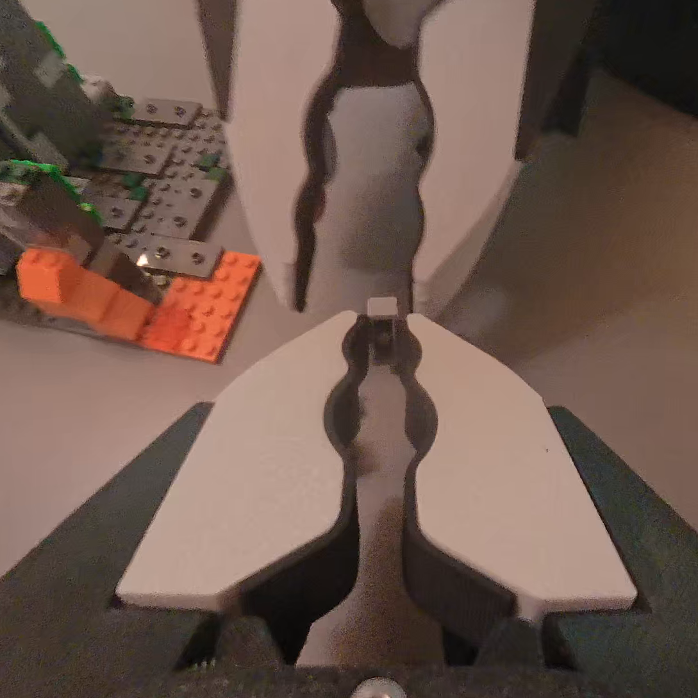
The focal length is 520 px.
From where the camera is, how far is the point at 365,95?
0.25 m

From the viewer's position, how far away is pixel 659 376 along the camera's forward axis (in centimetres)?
16.3

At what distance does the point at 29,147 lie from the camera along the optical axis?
23.8cm

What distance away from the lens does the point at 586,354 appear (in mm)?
171

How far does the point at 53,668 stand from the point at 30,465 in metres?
0.16

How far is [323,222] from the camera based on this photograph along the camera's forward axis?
0.725ft

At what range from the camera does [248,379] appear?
0.332ft

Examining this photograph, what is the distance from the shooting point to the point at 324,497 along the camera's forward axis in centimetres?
7.6

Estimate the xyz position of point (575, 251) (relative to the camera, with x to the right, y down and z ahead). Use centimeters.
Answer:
(8.8, -3.7, 19.0)

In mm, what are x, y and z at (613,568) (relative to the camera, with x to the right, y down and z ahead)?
(35, 28, 64)

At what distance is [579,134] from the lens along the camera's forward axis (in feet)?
0.71

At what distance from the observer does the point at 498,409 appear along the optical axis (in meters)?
0.09

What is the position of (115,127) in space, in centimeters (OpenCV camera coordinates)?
(-11.4, -11.1, 27.0)
